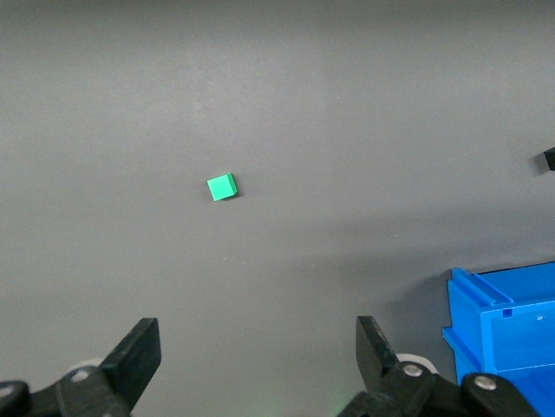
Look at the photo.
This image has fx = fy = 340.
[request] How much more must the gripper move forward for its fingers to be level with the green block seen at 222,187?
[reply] 411 millimeters
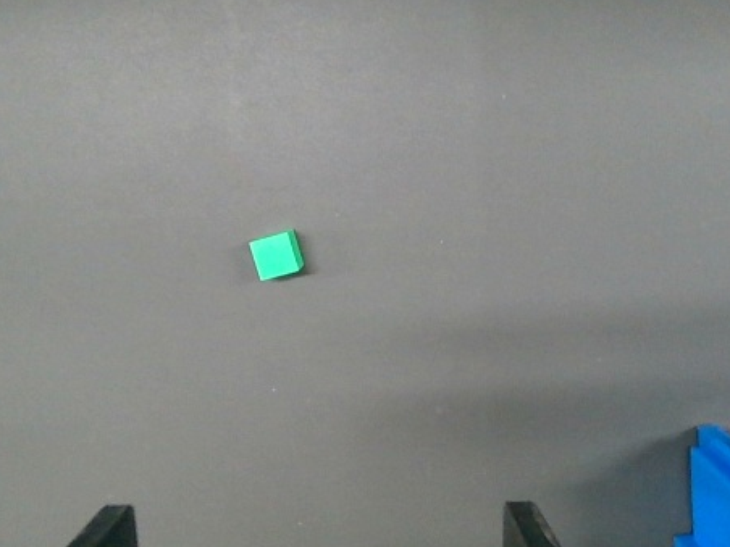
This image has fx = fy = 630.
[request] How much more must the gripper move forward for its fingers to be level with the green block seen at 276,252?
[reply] 404 millimeters
